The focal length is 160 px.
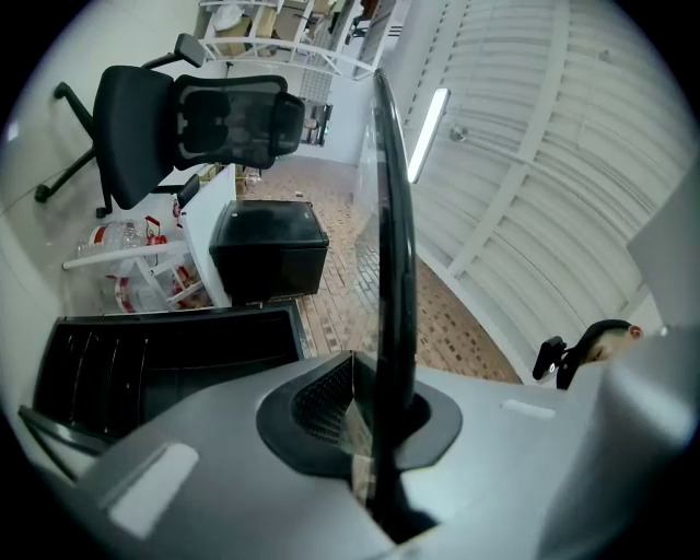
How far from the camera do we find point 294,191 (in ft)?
7.209

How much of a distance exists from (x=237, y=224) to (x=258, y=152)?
1.441ft

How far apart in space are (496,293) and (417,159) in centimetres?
165.0

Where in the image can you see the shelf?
(293,48)

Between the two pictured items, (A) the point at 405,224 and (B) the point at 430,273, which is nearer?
(A) the point at 405,224

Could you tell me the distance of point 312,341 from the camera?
75.6 cm

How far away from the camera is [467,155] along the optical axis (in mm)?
1364

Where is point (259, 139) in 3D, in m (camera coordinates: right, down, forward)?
(-0.467, -0.695, 0.631)

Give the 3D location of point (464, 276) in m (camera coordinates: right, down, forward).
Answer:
(1.282, 0.005, 1.668)

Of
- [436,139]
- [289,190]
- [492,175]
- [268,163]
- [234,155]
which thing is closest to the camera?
[234,155]

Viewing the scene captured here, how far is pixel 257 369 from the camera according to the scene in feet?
1.757

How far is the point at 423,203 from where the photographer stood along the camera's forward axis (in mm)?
2033

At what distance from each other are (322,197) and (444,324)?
2.230 meters

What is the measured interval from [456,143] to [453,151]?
0.103m

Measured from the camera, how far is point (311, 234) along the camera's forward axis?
0.689 m

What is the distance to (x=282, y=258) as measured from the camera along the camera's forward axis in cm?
65.6

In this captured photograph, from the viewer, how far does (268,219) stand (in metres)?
0.686

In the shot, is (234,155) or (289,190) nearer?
(234,155)
